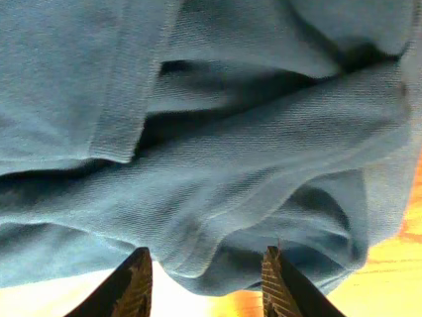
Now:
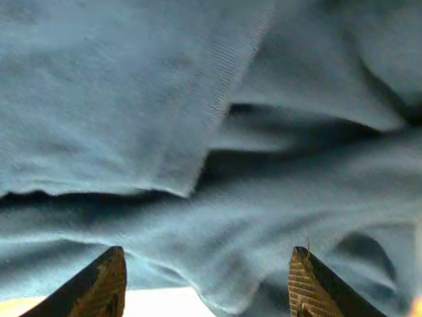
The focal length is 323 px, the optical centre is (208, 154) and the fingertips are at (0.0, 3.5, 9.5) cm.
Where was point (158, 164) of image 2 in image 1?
[95, 132]
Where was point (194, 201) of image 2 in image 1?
[137, 168]
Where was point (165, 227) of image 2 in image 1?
[112, 198]
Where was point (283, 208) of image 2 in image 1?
[230, 166]
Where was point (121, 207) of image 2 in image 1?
[62, 182]
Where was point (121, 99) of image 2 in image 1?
[43, 64]
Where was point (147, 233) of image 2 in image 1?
[94, 206]
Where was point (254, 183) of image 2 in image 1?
[196, 143]
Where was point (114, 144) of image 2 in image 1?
[44, 114]
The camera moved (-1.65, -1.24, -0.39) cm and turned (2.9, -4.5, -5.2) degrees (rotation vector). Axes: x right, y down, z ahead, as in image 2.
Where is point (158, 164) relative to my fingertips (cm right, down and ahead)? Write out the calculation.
Same point in image 1: (95, 132)
Lens distortion: small
Corrected for the turn = (95, 132) rotated by (-2.9, 4.5, 5.2) degrees = (125, 140)
Disparity in x = 125 - 158 = -33 px
Pixels from centre = 125 - 208 = -83 px
Depth = (focal length · move right - pixels from centre · move ahead) / disparity = (323 · (-1.65) - (-83) · (-0.39)) / (-33) = (-532.95 - 32.37) / (-33) = -565.32 / (-33) = 17.1 cm
Right of the camera = (x - centre x) · depth / focal length = (158 - 208) · 17.1 / 323 = -2.6 cm
Down from the camera = (y - centre y) · depth / focal length = (164 - 154) · 17.1 / 323 = 0.5 cm
Offset = (right, down, depth) - fingertips = (-2.6, 0.5, 17.1) - (0.0, 3.5, 9.5) = (-2.6, -3.0, 7.6) cm
Would closing now pinch that exact spot? no
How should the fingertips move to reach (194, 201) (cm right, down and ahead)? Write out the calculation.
Same point in image 1: (137, 168)
Lens distortion: small
Corrected for the turn = (137, 168) rotated by (-2.9, 4.5, 5.2) degrees = (161, 179)
Disparity in x = 161 - 194 = -33 px
Pixels from centre = 161 - 208 = -47 px
Depth = (focal length · move right - pixels from centre · move ahead) / disparity = (323 · (-1.65) - (-47) · (-0.39)) / (-33) = (-532.95 - 18.33) / (-33) = -551.28 / (-33) = 16.7 cm
Right of the camera = (x - centre x) · depth / focal length = (194 - 208) · 16.7 / 323 = -0.7 cm
Down from the camera = (y - centre y) · depth / focal length = (201 - 154) · 16.7 / 323 = 2.4 cm
Offset = (right, down, depth) - fingertips = (-0.7, 2.4, 16.7) - (0.0, 3.5, 9.5) = (-0.7, -1.1, 7.2) cm
Would closing now pinch that exact spot? no
